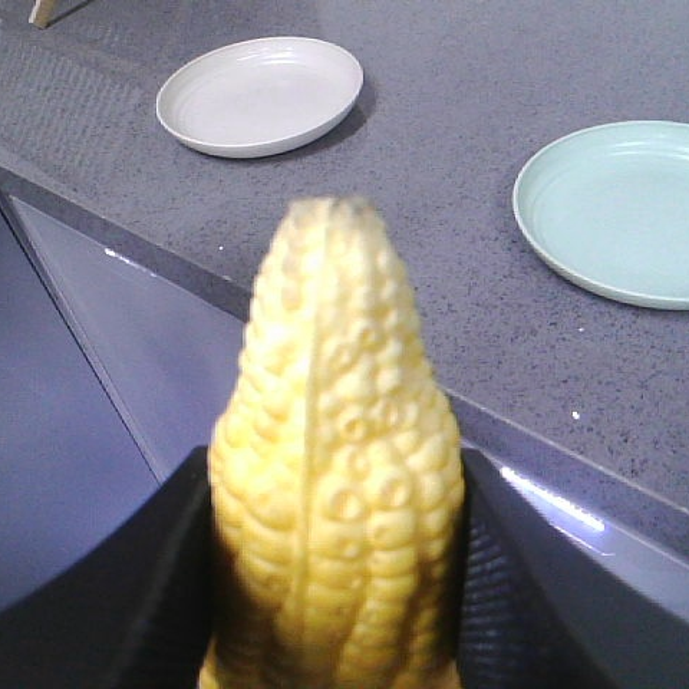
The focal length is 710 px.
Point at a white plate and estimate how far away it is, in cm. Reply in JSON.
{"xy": [261, 94], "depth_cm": 73.7}
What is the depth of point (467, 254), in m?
0.54
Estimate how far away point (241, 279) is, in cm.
58.4
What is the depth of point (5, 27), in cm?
101.0
